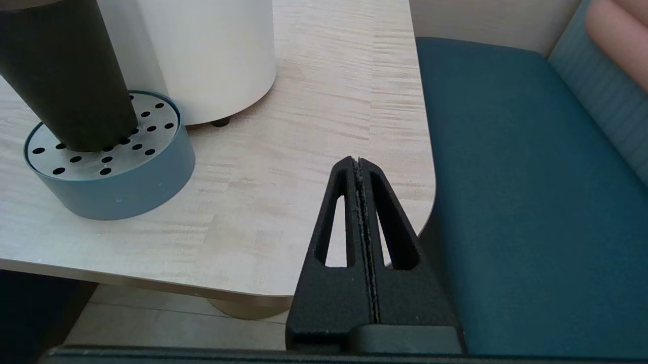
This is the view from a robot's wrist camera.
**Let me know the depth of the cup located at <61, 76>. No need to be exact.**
21cm.

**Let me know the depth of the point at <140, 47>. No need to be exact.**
28cm.

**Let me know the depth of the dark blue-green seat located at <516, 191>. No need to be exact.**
69cm.

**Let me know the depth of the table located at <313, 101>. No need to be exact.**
39cm.

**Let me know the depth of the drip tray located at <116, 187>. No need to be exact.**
25cm.

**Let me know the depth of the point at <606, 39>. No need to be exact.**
91cm.

